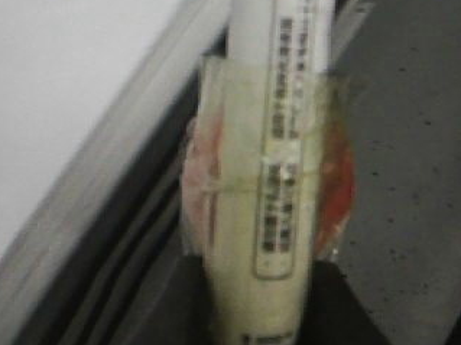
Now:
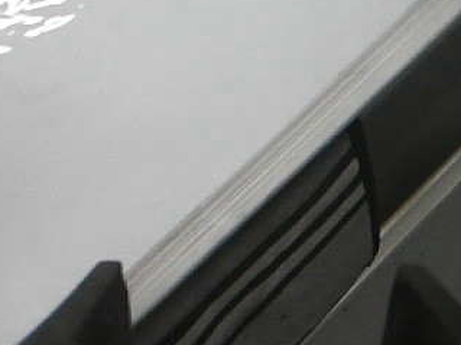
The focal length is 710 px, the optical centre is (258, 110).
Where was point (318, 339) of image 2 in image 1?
hidden
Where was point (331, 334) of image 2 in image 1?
hidden
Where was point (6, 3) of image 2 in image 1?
out of view
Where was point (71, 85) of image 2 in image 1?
out of view
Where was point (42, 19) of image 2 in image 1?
out of view
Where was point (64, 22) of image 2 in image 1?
out of view
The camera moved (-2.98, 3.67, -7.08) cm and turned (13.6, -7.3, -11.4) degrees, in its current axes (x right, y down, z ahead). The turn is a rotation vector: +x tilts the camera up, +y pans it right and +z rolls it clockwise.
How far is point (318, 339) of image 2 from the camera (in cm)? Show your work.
Same point in image 1: hidden, so can't triangulate
Depth ≈ 109.0 cm
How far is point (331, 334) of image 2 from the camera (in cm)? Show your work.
Same point in image 1: hidden, so can't triangulate
Depth ≈ 109.1 cm
